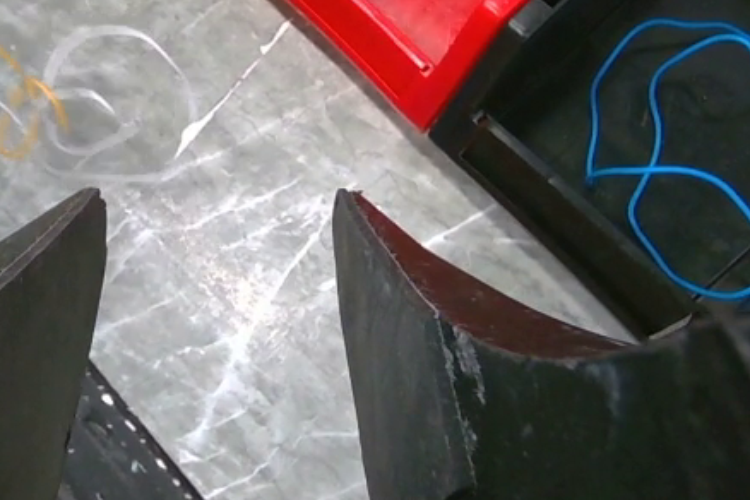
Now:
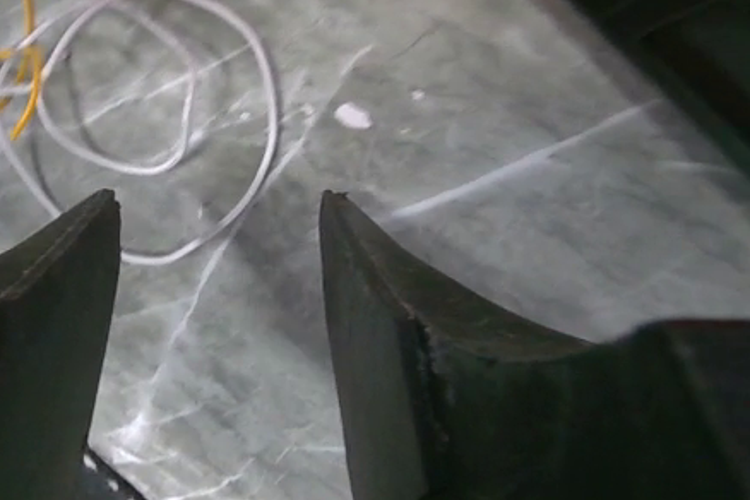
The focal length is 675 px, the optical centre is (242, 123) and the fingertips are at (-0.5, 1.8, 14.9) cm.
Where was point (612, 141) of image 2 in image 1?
[472, 228]
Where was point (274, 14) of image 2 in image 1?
[308, 167]
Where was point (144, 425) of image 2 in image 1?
[205, 429]
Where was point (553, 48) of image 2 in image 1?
[441, 183]
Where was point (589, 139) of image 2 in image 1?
[462, 228]
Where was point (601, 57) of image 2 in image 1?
[463, 187]
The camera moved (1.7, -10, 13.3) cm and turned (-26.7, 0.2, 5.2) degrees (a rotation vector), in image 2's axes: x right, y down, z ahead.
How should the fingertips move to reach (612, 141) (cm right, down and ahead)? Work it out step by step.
In image 1: (472, 228)
Lens distortion: small
Corrected for the turn = (472, 228) rotated by (26.7, -0.2, -5.2) degrees = (474, -117)
Disparity in y = -117 - 141 = -258 px
Pixels from centre = -117 - 123 = -240 px
Depth = (focal length × move down - pixels from centre × move ahead) / disparity = (675 × (-10) - (-240) × 13.3) / (-258) = (-6750 - (-3192)) / (-258) = -3558 / (-258) = 13.8 cm
Right of the camera = (x - centre x) × depth / focal length = (612 - 242) × 13.8 / 675 = 7.6 cm
Down from the camera = (y - centre y) × depth / focal length = (141 - 123) × 13.8 / 675 = 0.4 cm
Offset = (right, down, depth) - fingertips = (7.6, 0.4, 13.8) - (-0.5, 1.8, 14.9) = (8.1, -1.4, -1.1) cm
Is that point where the fingertips would close? no
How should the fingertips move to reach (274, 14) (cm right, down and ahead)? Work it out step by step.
In image 1: (308, 167)
Lens distortion: small
Corrected for the turn = (308, 167) rotated by (26.7, -0.2, -5.2) degrees = (300, -170)
Disparity in y = -170 - 14 = -184 px
Pixels from centre = -170 - 123 = -293 px
Depth = (focal length × move down - pixels from centre × move ahead) / disparity = (675 × (-10) - (-293) × 13.3) / (-184) = (-6750 - (-3896.9)) / (-184) = -2853.1 / (-184) = 15.5 cm
Right of the camera = (x - centre x) × depth / focal length = (274 - 242) × 15.5 / 675 = 0.7 cm
Down from the camera = (y - centre y) × depth / focal length = (14 - 123) × 15.5 / 675 = -2.5 cm
Offset = (right, down, depth) - fingertips = (0.7, -2.5, 15.5) - (-0.5, 1.8, 14.9) = (1.2, -4.3, 0.6) cm
Is that point where the fingertips would close? no
